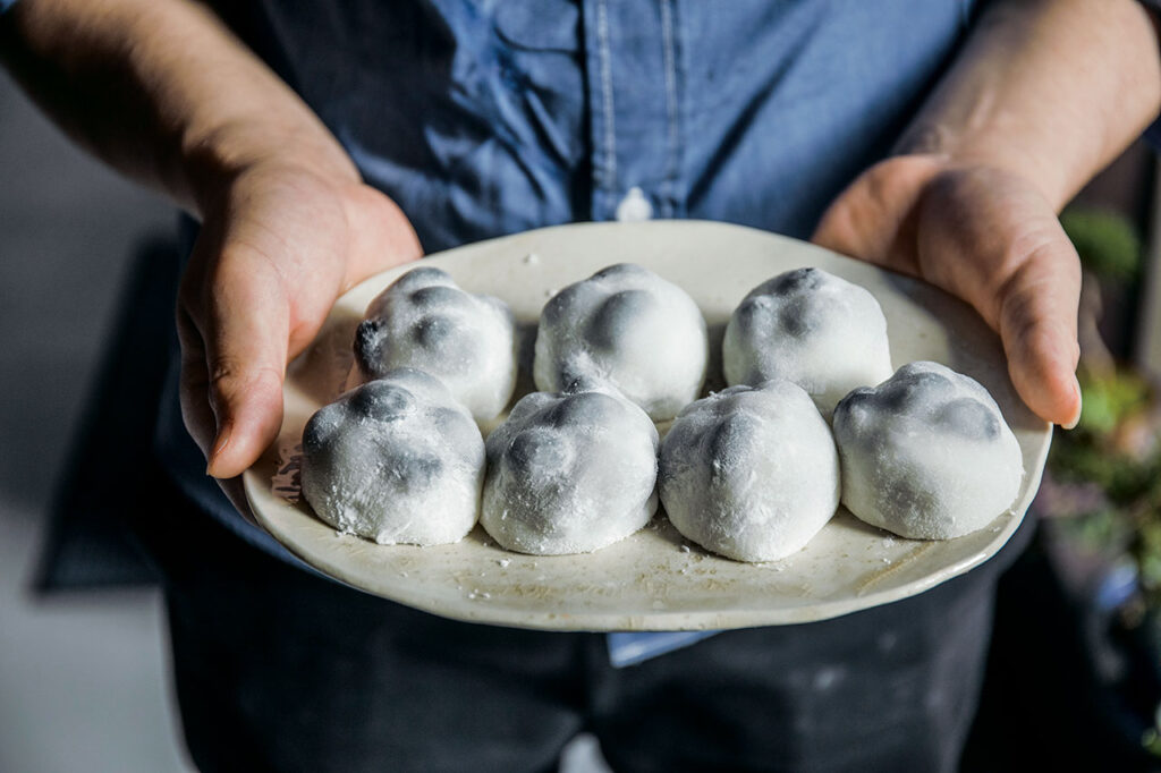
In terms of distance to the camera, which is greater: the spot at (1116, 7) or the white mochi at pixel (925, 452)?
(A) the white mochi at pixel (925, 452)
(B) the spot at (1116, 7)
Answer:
(B) the spot at (1116, 7)
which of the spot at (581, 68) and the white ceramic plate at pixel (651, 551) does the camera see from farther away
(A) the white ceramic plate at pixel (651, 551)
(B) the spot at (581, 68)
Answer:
(B) the spot at (581, 68)
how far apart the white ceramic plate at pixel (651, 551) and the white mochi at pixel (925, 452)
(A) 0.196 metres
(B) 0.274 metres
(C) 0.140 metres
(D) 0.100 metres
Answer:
(D) 0.100 metres
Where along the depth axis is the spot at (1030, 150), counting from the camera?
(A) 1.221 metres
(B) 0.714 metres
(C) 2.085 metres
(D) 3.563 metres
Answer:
(B) 0.714 metres
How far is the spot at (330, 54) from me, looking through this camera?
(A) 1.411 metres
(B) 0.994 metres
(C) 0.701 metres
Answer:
(C) 0.701 metres
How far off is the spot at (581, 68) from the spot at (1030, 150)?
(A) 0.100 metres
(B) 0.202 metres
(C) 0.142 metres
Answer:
(B) 0.202 metres
